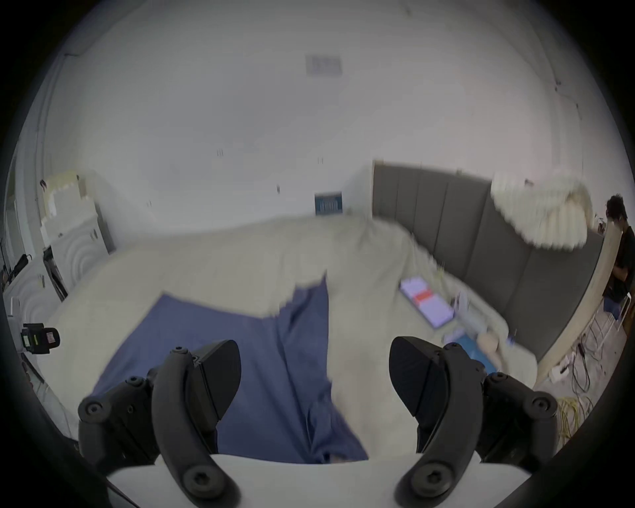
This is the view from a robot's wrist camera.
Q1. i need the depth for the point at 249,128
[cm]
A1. ~90.3 cm

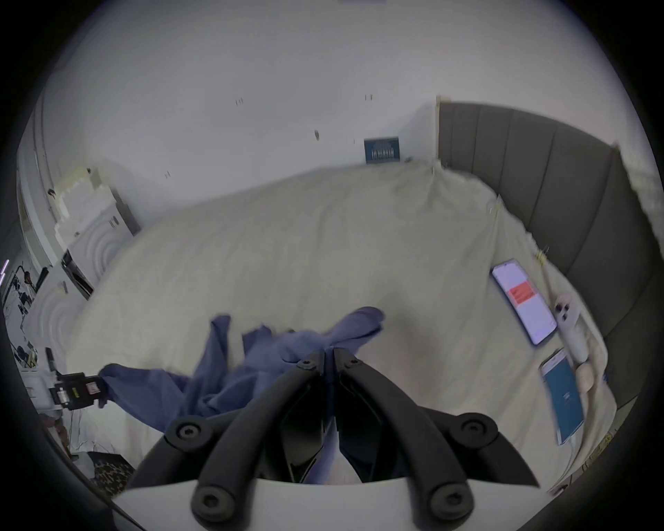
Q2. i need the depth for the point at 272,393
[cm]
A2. ~6.2 cm

